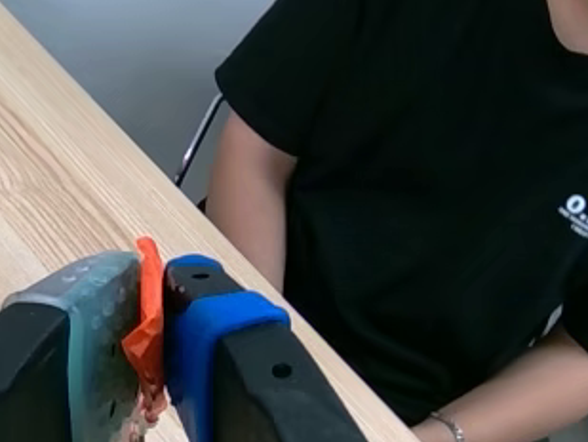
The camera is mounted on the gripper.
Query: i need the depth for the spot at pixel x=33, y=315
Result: 96 mm
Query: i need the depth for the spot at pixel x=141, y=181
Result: 617 mm
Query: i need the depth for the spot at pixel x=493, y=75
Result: 642 mm
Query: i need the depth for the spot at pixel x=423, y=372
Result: 752 mm
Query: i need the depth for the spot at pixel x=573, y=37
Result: 619 mm
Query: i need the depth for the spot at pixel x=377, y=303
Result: 723 mm
